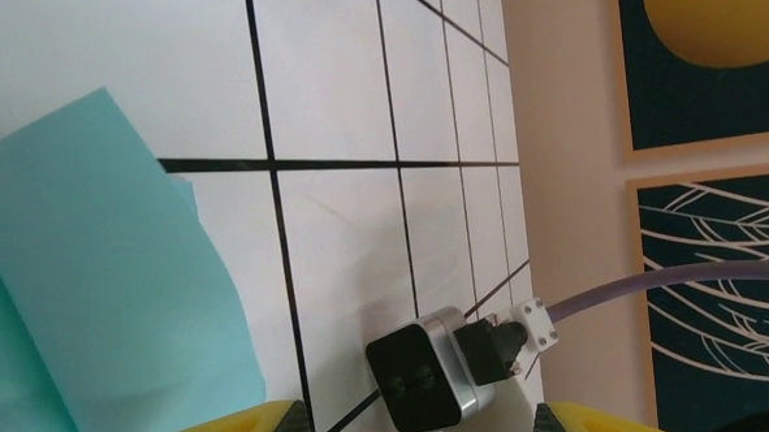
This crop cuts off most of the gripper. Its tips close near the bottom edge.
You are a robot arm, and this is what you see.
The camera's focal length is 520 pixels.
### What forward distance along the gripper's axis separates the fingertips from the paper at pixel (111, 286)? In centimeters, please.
3.1

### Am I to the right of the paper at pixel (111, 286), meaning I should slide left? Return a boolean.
True

